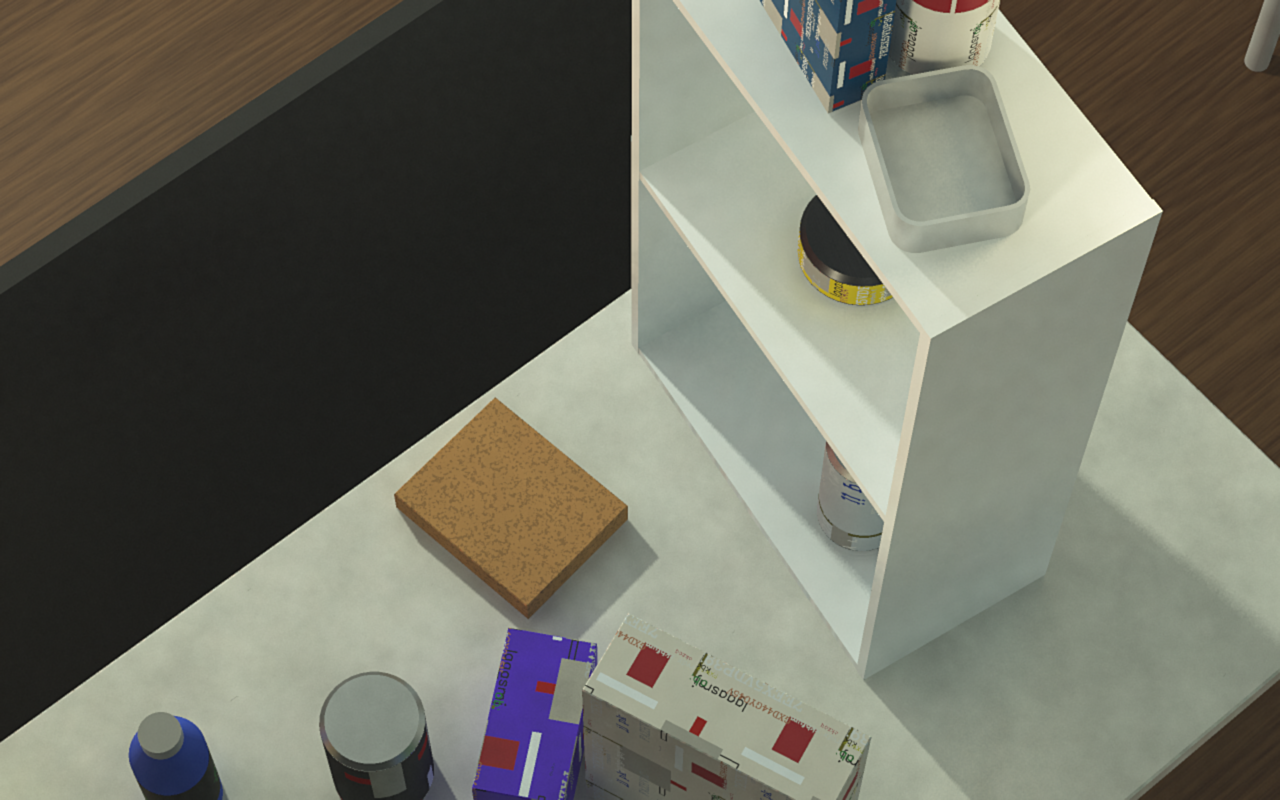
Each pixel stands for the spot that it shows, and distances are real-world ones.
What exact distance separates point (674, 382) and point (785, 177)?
0.896ft

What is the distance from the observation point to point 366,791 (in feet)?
6.554

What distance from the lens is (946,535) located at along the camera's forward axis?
1.937 meters

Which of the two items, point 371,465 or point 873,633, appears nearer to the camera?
point 873,633

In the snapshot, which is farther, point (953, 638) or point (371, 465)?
point (371, 465)

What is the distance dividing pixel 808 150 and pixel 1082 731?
60.3cm

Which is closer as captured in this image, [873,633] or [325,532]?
[873,633]

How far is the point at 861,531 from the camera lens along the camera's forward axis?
6.907 ft

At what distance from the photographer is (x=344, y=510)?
7.108 ft

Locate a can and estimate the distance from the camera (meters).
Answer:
[377, 739], 1.965 meters

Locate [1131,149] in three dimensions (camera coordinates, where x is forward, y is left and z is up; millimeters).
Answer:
(3177, -552, 281)

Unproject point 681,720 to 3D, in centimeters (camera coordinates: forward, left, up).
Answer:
(186.8, -2.7, -21.2)

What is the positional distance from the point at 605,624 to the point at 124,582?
65.3 centimetres

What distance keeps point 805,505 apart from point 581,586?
18.2 cm

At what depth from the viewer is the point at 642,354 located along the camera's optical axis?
7.286 feet

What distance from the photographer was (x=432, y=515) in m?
2.137

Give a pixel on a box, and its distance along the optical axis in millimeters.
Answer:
(511, 507), 2141 millimeters

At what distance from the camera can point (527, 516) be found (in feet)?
7.012

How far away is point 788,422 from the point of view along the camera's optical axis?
2.192 m
